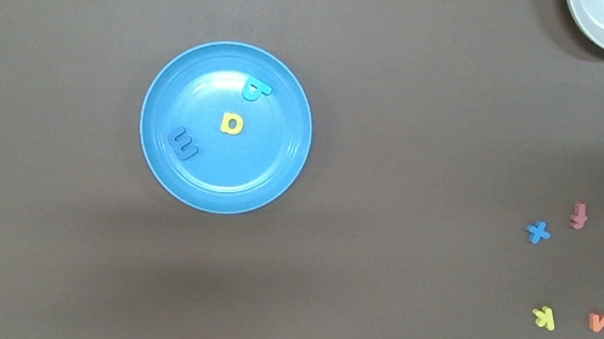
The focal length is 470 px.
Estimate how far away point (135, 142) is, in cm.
56.2
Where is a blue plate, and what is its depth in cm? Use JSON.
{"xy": [227, 119], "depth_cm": 55.3}
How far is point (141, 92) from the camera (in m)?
0.552
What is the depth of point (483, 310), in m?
0.620
